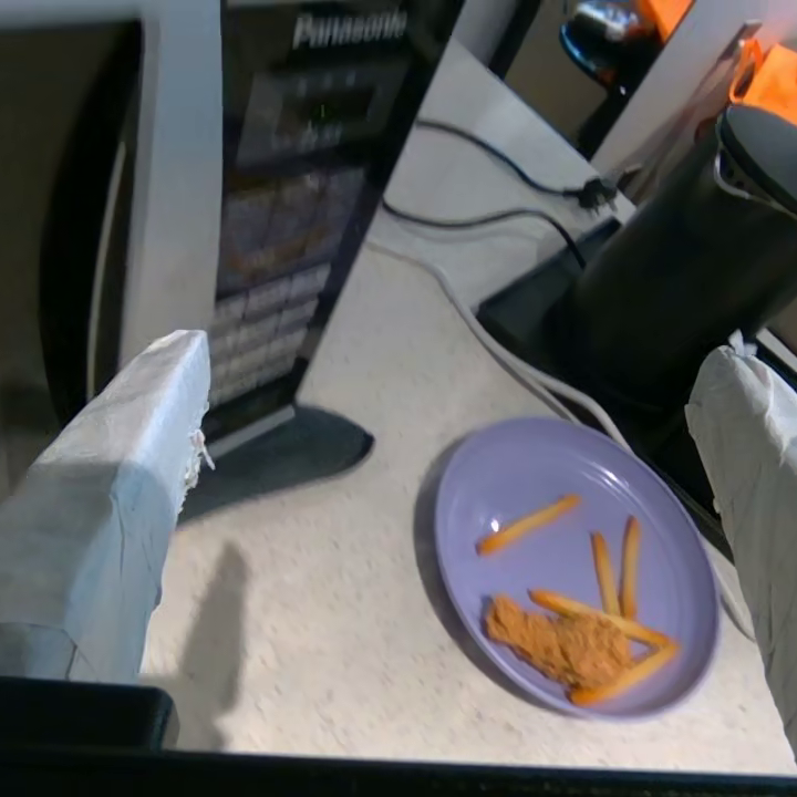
<question>Exceeds 390 millimeters in width: the plate?</question>
<answer>No</answer>
<question>Which sits further from the lens, the plate or the microwave?</question>
<answer>The plate</answer>
